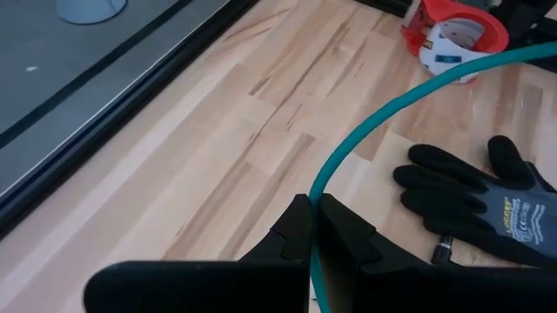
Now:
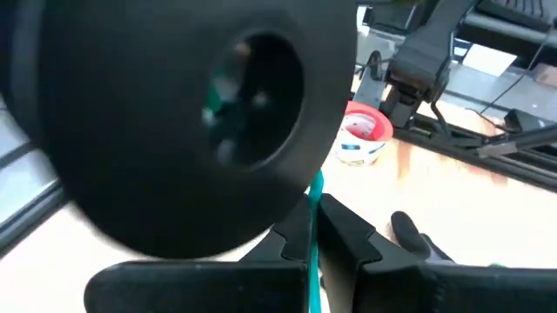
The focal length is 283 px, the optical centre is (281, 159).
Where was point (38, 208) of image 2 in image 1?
[131, 101]
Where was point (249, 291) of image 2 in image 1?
on the gripper
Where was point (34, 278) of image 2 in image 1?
[134, 162]
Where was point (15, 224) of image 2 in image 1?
[114, 114]
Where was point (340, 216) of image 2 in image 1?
on the gripper
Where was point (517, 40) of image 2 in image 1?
out of view
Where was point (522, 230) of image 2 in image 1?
out of view
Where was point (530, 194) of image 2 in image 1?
out of view
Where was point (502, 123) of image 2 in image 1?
out of view
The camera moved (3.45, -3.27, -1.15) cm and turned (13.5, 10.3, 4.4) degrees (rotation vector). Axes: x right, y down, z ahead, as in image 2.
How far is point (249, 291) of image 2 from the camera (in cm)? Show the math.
Match in image 1: it moves with the camera, so can't triangulate
Depth ≈ 3.5 cm
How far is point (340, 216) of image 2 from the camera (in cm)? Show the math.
Match in image 1: it moves with the camera, so can't triangulate
Depth ≈ 8.2 cm
